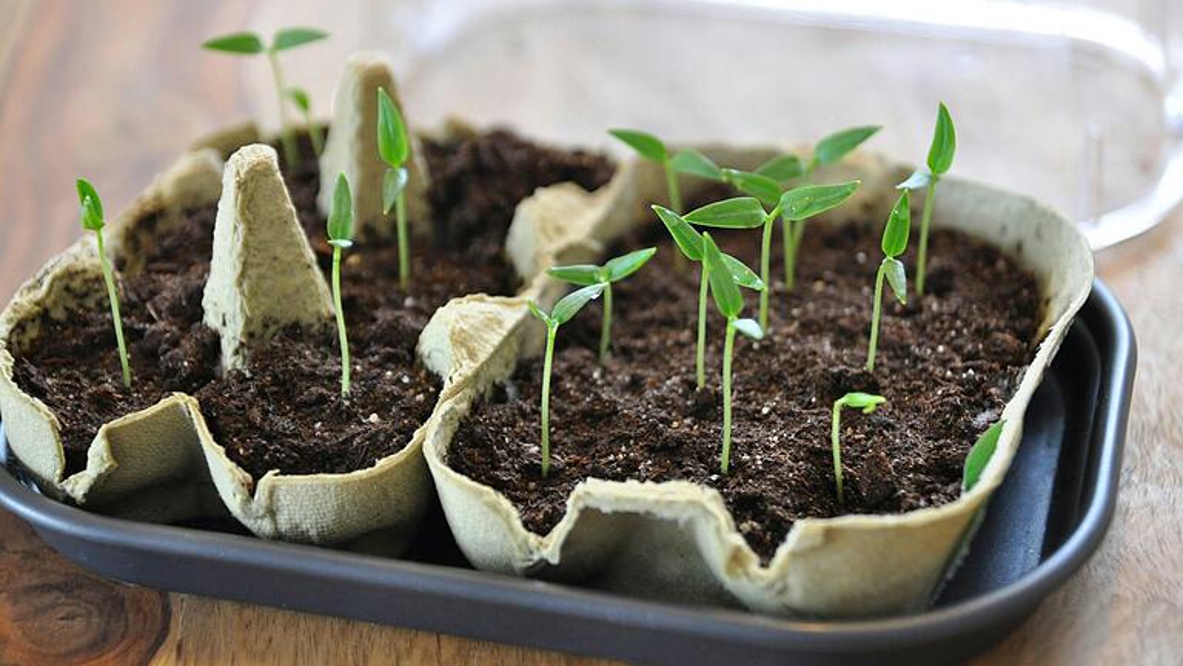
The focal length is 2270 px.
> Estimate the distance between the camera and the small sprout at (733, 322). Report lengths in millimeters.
442 mm.
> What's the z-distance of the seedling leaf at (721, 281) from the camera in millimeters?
441 mm.
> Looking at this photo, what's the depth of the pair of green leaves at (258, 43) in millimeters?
542 mm.
